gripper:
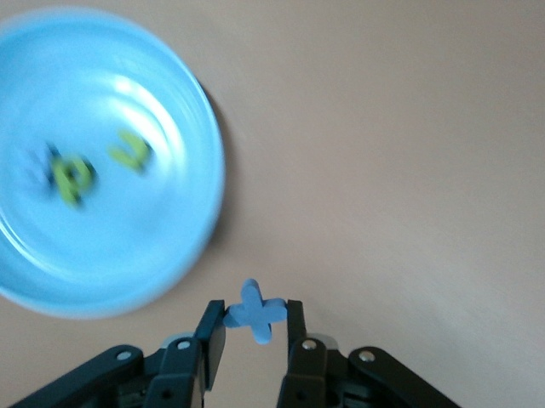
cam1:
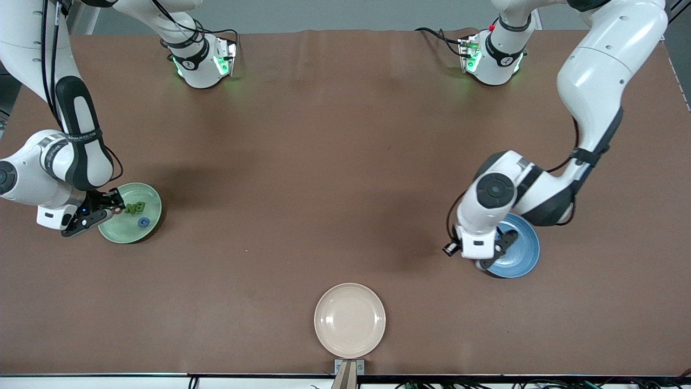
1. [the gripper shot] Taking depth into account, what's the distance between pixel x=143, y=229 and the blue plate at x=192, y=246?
4.2 cm
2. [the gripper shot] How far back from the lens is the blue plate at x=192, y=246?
22.0 cm
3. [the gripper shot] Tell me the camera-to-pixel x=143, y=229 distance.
23.3 cm
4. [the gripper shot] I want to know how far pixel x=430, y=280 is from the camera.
23.8 cm
